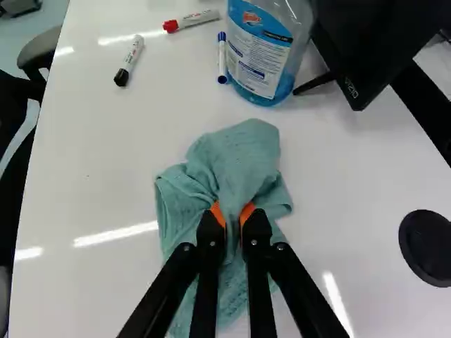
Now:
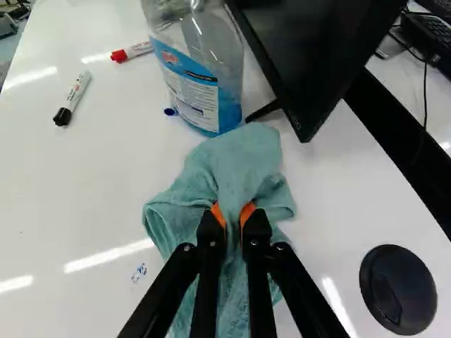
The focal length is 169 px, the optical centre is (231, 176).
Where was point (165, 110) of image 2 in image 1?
[219, 78]
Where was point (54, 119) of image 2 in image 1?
[114, 79]
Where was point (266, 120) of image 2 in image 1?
[313, 94]
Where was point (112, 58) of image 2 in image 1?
[164, 27]
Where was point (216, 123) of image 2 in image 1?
[274, 89]
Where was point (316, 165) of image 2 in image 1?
[361, 137]
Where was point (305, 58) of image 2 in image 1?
[373, 28]
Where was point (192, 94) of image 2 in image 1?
[260, 56]
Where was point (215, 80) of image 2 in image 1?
[291, 41]
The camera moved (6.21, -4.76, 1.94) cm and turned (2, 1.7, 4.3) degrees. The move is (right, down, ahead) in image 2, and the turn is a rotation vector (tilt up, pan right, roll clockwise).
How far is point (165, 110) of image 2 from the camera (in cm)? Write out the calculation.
Match in image 1: (219, 78)
Lens distortion: small
Corrected for the turn = (219, 78) rotated by (-2, -1.7, -4.3) degrees = (207, 87)
Disparity in x = 207 - 165 = 42 px
Pixels from centre = 207 - 231 = -24 px
Depth = (focal length * move right - pixels from centre * move ahead) / disparity = (169 * 6.21 - (-24) * 1.94) / 42 = (1049.49 - (-46.56)) / 42 = 1096.05 / 42 = 26.1 cm
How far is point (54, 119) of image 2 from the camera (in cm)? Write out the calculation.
Match in image 1: (114, 79)
Lens distortion: too large to triangulate
Estimated depth ~ 25.0 cm
